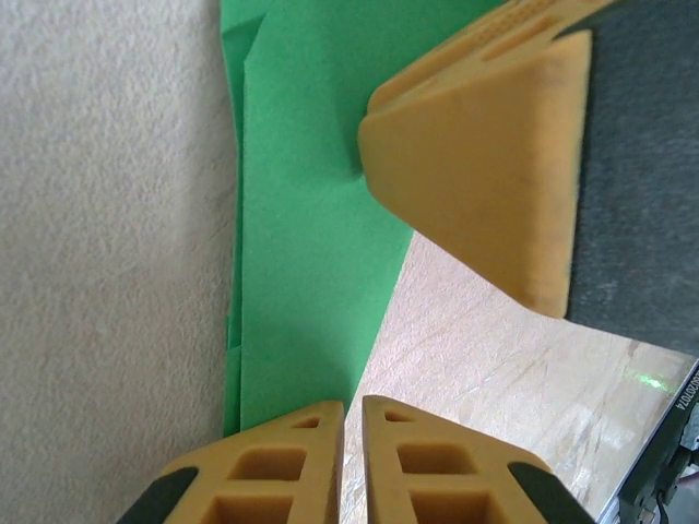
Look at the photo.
[request] Tell me the distance from the viewpoint to the point at (305, 174).
[reply] Depth: 76 mm.
[request] The point at (237, 203) is how far from the camera?
[reply] 72 mm from the camera.
[request] The paper located at (307, 218) farther than the point at (625, 250) by?
[reply] My estimate is 29 mm.
[request] From this vantage point, how far off is the point at (200, 406)?
[reply] It's roughly 78 mm from the lens.
[request] Estimate, in the real 3D scene, the distance from the point at (200, 406) to the point at (237, 203).
[reply] Straight line: 38 mm.
[request] Can you estimate how far the paper located at (307, 218) is from the point at (305, 174)?
[reply] That's roughly 8 mm.
[request] I want to know how far the point at (292, 241) is from the point at (625, 250).
[reply] About 51 mm, straight-line.
